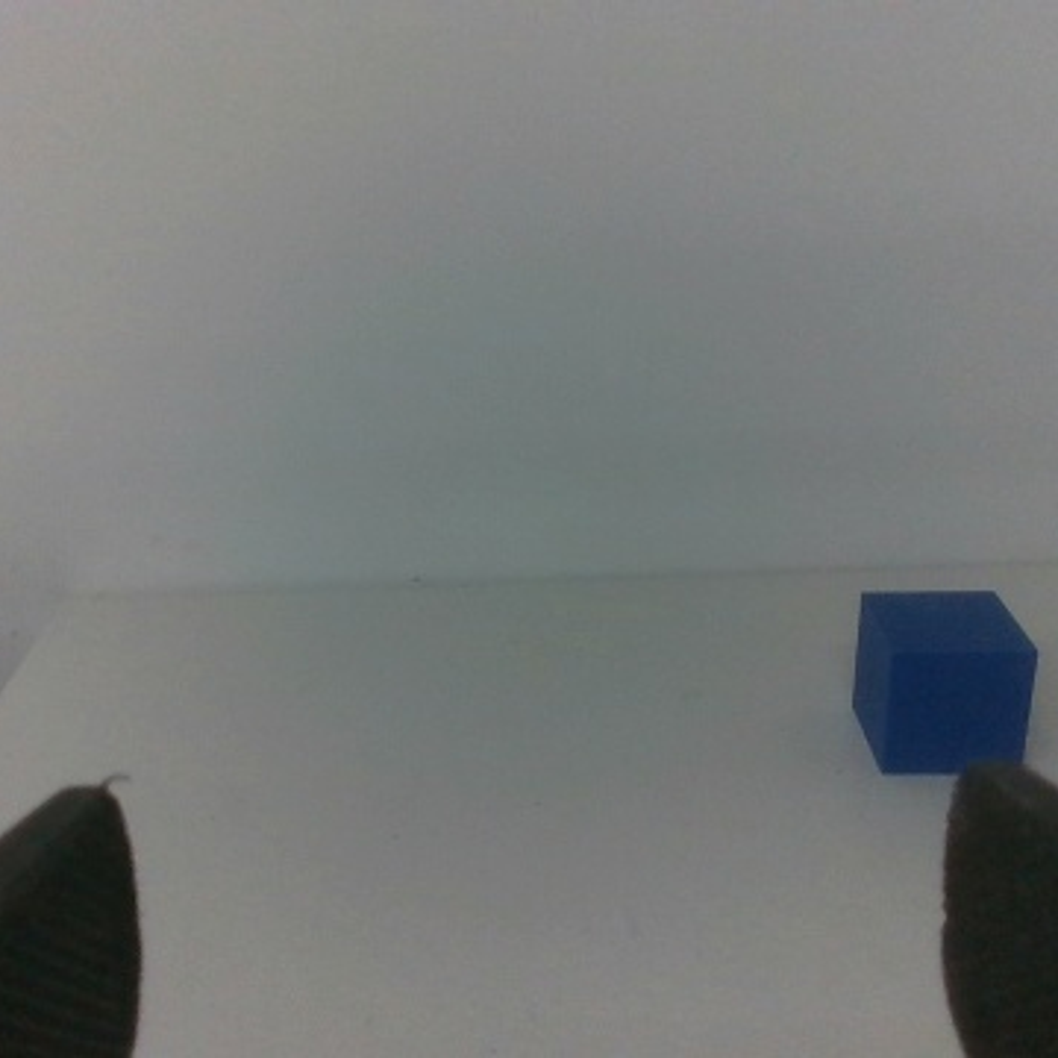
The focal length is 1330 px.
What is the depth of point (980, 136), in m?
0.573
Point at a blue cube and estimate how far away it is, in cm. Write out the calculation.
Position in the image: (938, 677)
Edges: (944, 592), (944, 774)
Apparent size = 774 - 592 = 182 px
Real size ≈ 6.7 cm
Distance = focal length × real size / apparent size = 1330 × 6.7 / 182 = 49.0 cm
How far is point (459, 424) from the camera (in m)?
0.622
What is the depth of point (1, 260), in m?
0.591
